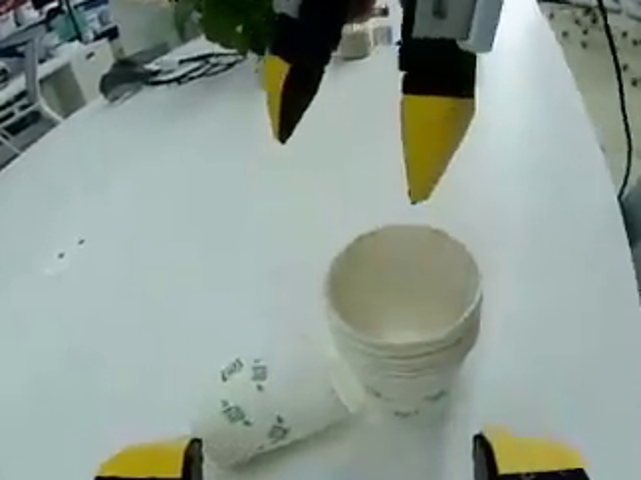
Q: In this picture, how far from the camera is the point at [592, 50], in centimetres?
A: Close to 288.0 cm.
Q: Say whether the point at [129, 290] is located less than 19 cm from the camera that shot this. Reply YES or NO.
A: NO
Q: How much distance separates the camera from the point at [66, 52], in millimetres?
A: I'd say 2694 mm.
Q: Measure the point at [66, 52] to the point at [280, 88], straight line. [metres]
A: Approximately 3.522 m.
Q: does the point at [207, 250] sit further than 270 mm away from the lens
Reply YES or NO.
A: YES
